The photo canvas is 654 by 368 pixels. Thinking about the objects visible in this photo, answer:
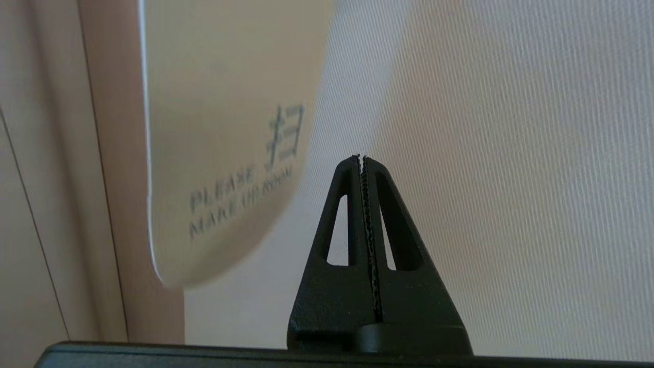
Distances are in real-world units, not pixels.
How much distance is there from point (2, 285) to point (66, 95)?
0.986ft

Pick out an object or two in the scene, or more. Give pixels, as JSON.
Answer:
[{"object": "sign", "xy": [225, 138]}]

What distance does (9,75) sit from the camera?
0.40 m

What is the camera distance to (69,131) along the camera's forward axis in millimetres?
480

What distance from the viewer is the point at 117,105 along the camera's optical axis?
17.26 inches

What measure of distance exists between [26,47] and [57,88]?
0.191 ft

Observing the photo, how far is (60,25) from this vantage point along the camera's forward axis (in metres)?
0.42

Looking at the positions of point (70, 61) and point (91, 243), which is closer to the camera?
point (70, 61)

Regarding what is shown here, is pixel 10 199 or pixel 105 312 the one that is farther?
pixel 105 312

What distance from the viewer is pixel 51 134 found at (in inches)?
18.20

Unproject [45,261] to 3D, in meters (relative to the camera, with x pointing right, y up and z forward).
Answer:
(-0.455, -0.122, 0.520)

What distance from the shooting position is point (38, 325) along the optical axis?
21.66 inches

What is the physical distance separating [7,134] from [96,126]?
103 millimetres

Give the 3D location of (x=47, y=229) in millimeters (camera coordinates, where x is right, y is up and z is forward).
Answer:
(-437, -68, 502)

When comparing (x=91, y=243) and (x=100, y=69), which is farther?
(x=91, y=243)

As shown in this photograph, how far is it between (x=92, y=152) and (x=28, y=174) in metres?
0.09

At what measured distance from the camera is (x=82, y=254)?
0.57 m

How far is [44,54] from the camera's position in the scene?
1.388ft
